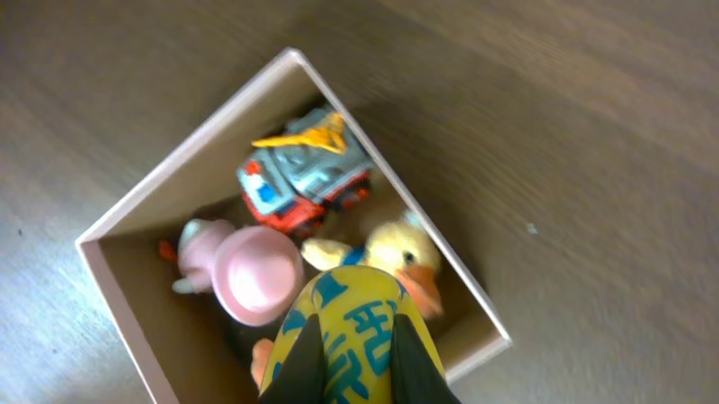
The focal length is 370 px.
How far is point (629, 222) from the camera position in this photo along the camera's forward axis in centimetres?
24.3

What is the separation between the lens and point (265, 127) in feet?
0.804

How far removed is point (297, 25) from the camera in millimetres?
321

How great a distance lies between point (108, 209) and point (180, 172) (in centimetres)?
18.1

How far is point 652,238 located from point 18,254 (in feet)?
1.867

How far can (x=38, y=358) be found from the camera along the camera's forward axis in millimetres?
360

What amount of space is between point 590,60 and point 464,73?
8.7cm

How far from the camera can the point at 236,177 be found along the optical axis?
281 mm

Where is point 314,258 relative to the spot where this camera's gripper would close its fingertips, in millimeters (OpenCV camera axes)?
(-28, 4, 150)

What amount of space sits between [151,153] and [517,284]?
34.1 centimetres

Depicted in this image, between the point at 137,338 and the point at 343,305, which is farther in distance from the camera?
the point at 137,338

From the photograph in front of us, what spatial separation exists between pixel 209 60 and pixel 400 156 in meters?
0.206

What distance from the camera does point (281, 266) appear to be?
24.5 cm

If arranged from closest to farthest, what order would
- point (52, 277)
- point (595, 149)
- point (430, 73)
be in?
1. point (595, 149)
2. point (430, 73)
3. point (52, 277)

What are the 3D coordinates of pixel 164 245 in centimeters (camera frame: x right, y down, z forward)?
(-15.1, 3.5, 28.6)

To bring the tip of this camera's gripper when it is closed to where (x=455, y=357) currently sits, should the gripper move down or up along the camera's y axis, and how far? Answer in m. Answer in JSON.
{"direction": "down", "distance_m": 0.056}

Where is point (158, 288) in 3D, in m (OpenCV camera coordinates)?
(-0.141, 0.063, 0.259)

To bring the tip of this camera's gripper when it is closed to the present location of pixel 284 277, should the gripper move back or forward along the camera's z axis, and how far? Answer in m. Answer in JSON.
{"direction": "forward", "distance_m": 0.151}

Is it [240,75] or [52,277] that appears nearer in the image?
[240,75]

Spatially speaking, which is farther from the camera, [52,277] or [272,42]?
[52,277]

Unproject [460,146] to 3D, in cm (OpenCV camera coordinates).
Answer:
(7.9, -4.1, 27.6)

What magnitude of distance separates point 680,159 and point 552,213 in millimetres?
86

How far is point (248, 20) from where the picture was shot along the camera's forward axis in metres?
0.334

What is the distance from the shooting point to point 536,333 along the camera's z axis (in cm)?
25.1

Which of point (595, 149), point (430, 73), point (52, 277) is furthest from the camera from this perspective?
point (52, 277)

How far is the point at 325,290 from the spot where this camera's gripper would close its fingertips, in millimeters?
14

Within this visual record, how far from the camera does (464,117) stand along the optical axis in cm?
27.7
